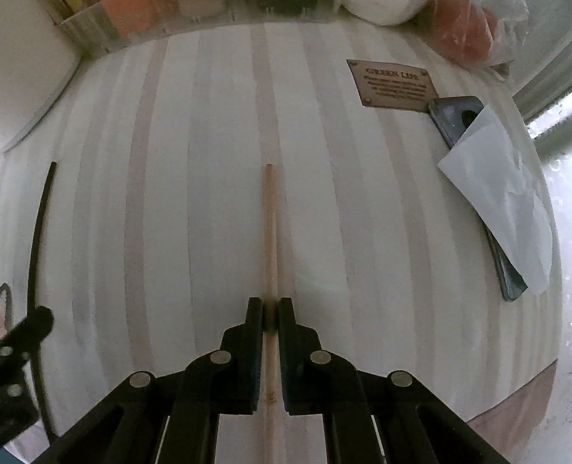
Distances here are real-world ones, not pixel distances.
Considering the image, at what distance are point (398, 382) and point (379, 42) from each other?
0.779ft

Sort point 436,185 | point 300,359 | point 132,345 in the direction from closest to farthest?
point 300,359, point 132,345, point 436,185

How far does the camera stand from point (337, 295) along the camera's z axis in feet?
0.445

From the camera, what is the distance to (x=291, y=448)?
0.382 feet

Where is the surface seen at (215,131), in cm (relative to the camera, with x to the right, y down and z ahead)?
(-4.2, -6.1, 14.6)

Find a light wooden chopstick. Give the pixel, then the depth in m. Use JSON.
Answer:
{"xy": [270, 227], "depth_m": 0.139}

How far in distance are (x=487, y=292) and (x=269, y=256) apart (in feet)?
0.515

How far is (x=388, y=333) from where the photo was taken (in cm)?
13.4

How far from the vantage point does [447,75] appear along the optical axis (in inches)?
6.80

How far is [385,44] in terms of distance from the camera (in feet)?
0.559

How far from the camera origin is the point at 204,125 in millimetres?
146

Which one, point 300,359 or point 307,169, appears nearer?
point 300,359

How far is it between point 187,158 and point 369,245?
116 mm

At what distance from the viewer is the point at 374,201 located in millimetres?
146

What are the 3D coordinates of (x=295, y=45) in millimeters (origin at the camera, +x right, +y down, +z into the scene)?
(9, -142, 162)

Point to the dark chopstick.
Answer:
(38,240)

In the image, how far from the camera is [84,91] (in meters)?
0.146

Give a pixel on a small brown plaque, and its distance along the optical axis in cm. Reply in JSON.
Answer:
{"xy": [395, 85], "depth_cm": 16.5}

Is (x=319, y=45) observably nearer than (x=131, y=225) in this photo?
No

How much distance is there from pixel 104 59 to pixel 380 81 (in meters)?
0.235
